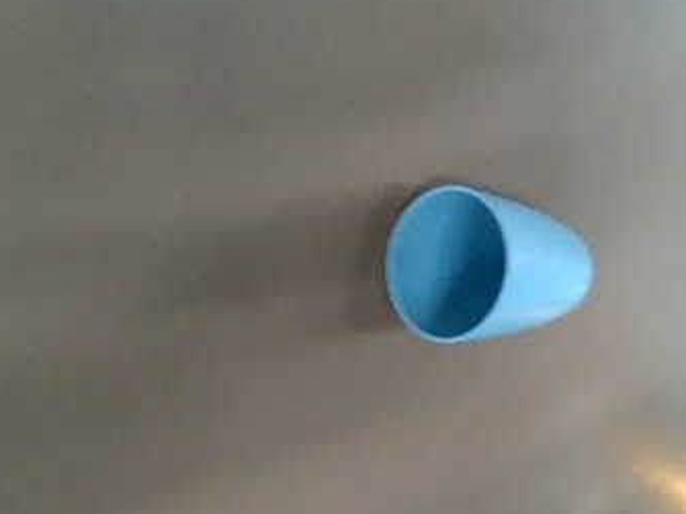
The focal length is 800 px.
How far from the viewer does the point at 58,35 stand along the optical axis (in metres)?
0.29

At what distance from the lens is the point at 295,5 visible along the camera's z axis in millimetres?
342

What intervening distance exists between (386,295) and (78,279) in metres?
0.17

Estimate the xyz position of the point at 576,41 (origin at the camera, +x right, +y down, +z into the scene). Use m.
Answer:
(0.134, -0.123, 0.456)

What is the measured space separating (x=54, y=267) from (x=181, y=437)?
0.11 metres

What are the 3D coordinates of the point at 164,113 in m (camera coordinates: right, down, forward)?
(-0.069, -0.056, 0.324)

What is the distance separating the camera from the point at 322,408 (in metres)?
0.43

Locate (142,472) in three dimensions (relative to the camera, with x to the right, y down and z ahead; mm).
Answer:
(-93, 101, 372)

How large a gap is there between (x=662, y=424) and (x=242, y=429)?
0.46 meters

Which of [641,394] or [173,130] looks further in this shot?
[641,394]

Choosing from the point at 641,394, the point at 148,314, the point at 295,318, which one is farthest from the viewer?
the point at 641,394

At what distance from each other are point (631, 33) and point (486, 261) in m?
0.17

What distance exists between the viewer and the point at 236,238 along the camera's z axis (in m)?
0.36

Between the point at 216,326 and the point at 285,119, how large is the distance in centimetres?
9.9

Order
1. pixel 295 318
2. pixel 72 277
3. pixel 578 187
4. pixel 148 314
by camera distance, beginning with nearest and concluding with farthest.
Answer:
pixel 72 277, pixel 148 314, pixel 295 318, pixel 578 187

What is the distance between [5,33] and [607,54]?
338 mm

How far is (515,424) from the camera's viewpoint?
552 mm

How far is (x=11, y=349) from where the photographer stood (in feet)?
1.04

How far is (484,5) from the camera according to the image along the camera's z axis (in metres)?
0.41

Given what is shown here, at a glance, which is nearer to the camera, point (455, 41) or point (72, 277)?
point (72, 277)

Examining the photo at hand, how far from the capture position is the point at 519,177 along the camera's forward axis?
1.525ft

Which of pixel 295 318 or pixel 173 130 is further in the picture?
pixel 295 318

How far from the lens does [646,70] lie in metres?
0.50
